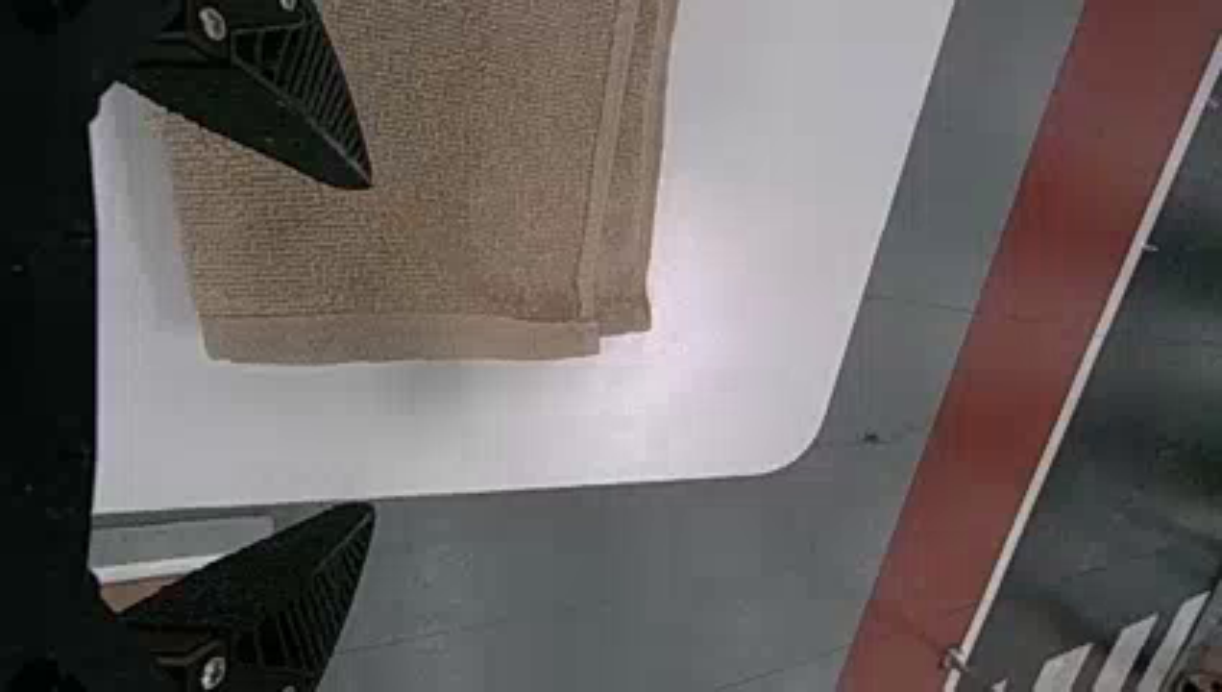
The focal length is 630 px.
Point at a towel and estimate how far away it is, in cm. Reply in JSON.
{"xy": [448, 266], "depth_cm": 22.8}
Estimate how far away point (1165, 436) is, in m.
3.07
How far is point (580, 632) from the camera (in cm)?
149.2
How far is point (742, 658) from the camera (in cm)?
186.7
